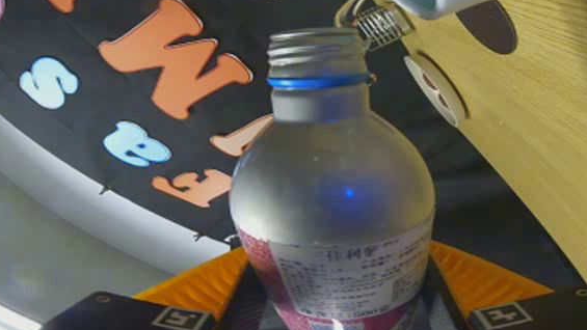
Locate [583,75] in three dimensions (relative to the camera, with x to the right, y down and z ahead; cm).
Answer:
(20.1, -6.5, 16.5)

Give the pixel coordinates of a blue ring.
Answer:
(317, 84)

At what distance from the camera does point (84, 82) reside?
0.82 metres

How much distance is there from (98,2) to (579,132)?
3.197 feet

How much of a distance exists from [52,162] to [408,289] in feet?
4.63

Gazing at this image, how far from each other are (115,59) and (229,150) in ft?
1.57

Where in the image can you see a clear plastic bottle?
(334, 184)

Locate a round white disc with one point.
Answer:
(435, 88)

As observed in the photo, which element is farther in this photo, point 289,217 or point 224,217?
point 224,217

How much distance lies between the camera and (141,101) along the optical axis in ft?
2.95

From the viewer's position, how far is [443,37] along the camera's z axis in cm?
42.2

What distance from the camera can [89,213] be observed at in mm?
1360

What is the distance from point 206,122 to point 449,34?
76.3cm

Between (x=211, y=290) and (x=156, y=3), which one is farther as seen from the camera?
(x=156, y=3)

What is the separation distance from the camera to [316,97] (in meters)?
0.09

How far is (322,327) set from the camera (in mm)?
117

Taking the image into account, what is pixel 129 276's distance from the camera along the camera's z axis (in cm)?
174.8

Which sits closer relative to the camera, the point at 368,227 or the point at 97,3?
the point at 368,227

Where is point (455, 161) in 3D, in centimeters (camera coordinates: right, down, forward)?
(58.6, -0.3, 114.1)

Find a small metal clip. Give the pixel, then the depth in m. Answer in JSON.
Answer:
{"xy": [379, 19], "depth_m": 0.557}

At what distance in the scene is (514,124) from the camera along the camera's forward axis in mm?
378
